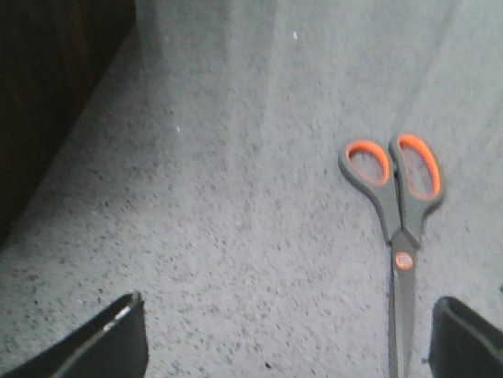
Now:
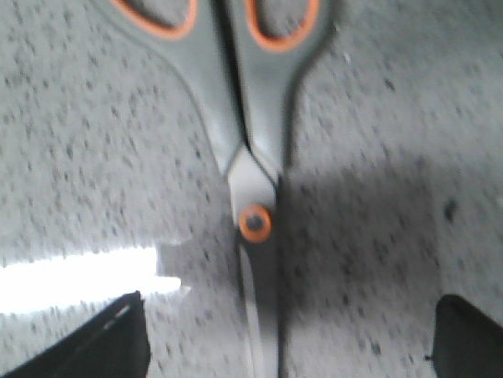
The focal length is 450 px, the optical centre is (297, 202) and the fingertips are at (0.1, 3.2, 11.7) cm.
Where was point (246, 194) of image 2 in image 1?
[400, 247]
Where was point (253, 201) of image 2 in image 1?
[403, 250]
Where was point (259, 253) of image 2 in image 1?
[404, 275]
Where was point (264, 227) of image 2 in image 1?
[408, 262]
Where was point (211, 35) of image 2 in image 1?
[392, 187]
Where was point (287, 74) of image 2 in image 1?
[424, 207]
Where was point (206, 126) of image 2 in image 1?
[385, 219]
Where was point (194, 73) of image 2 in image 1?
[383, 198]
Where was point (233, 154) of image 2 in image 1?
[395, 233]
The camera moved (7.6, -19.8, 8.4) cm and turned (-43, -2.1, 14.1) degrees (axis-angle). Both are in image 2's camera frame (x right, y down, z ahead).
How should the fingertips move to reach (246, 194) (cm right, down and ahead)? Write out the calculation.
Match in image 1: (400, 247)
Lens distortion: small
Corrected for the turn = (400, 247) rotated by (43, 2.1, -14.1) degrees = (408, -181)
Shift in y = -181 - 194 = -375 px
Pixels from centre = -181 - 202 = -383 px
Depth = (focal length * move down - pixels from centre * move ahead) / shift = (450 * (-19.8) - (-383) * 8.4) / (-375) = (-8910 - (-3217.2)) / (-375) = -5692.8 / (-375) = 15.2 cm
Right of the camera = (x - centre x) * depth / focal length = (246 - 297) * 15.2 / 450 = -1.7 cm
Down from the camera = (y - centre y) * depth / focal length = (194 - 202) * 15.2 / 450 = -0.3 cm
From the fingertips = (right, down, depth) - fingertips = (-1.7, -0.3, 15.2) - (0.1, 3.2, 11.7) = (-1.8, -3.5, 3.5) cm
Between the fingers? no
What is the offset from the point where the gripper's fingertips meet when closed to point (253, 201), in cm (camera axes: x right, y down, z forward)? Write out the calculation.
Match in image 1: (403, 250)
Lens distortion: small
Corrected for the turn = (403, 250) rotated by (43, 2.1, -14.1) degrees = (412, -177)
Shift in y = -177 - 201 = -378 px
Pixels from centre = -177 - 202 = -379 px
Depth = (focal length * move down - pixels from centre * move ahead) / shift = (450 * (-19.8) - (-379) * 8.4) / (-378) = (-8910 - (-3183.6)) / (-378) = -5726.4 / (-378) = 15.1 cm
Right of the camera = (x - centre x) * depth / focal length = (253 - 297) * 15.1 / 450 = -1.5 cm
Down from the camera = (y - centre y) * depth / focal length = (201 - 202) * 15.1 / 450 = 0.0 cm
From the fingertips = (right, down, depth) - fingertips = (-1.5, 0.0, 15.1) - (0.1, 3.2, 11.7) = (-1.6, -3.2, 3.4) cm
Between the fingers? no
